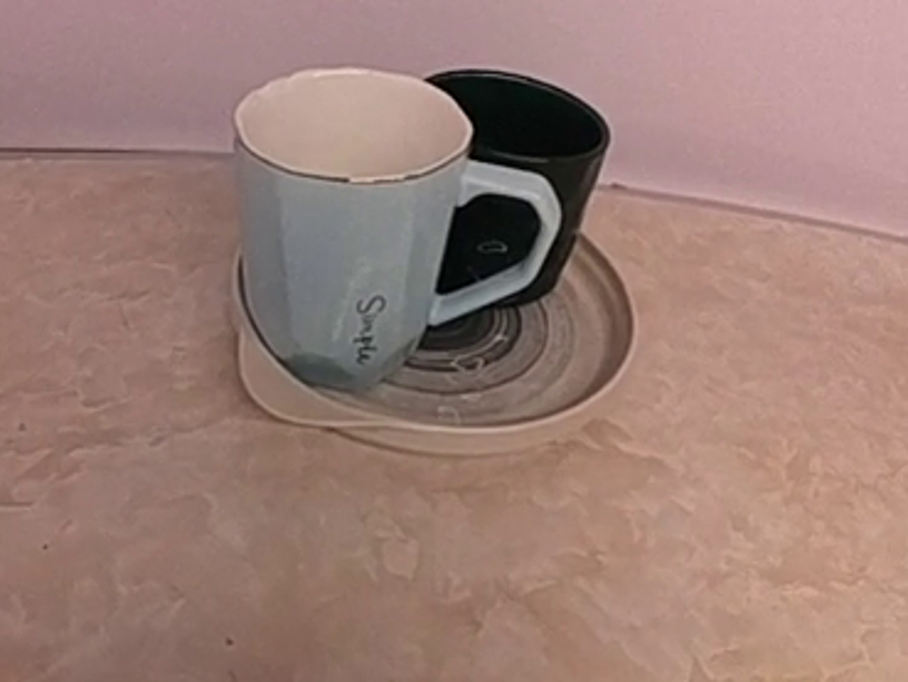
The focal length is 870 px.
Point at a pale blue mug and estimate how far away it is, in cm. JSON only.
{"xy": [367, 304], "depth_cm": 30.5}
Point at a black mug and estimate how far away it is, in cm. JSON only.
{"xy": [532, 124], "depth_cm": 39.5}
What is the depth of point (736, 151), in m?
0.524
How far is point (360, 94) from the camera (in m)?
0.311
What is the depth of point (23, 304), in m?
0.385
